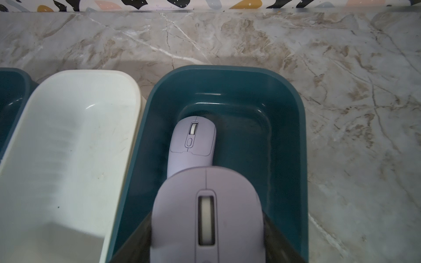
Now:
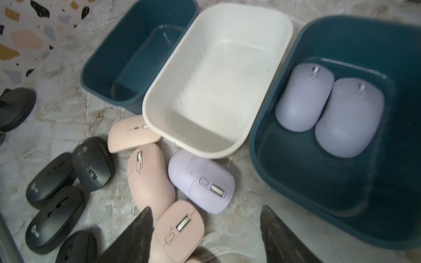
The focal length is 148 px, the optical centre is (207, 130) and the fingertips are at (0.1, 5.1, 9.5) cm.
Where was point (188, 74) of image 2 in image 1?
[58, 164]
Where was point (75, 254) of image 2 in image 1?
out of view
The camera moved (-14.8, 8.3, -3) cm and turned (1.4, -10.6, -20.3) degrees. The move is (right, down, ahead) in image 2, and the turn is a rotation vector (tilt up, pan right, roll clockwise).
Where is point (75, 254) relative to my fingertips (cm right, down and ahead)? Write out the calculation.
Match in image 1: out of view, so can't triangulate
Depth by eye ~ 20.7 cm
Right of the camera ~ -18.5 cm
Down from the camera ~ 16.2 cm
From the fingertips = (right, down, depth) - fingertips = (-18.5, 16.2, 20.7) - (0.1, 5.1, 9.5) = (-18.6, 11.1, 11.2) cm
Between the fingers? no
